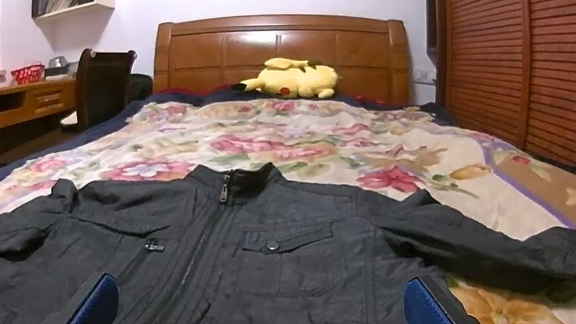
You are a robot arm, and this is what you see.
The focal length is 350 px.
> Identify whichever of the floral blanket at (396, 154) and the wooden headboard at (202, 55) lies farther from the camera.
The wooden headboard
> Identify whichever of the black zip-up jacket at (262, 288) and the yellow plush toy at (287, 78) lies farther from the camera.
The yellow plush toy
> How long is the yellow plush toy at (287, 78) physically (m)? Roughly is fine.
0.4 metres
> Report the point-to-point distance between the black zip-up jacket at (262, 288) and the yellow plush toy at (287, 78). Measure in m. Roughly is fine.
1.5 metres
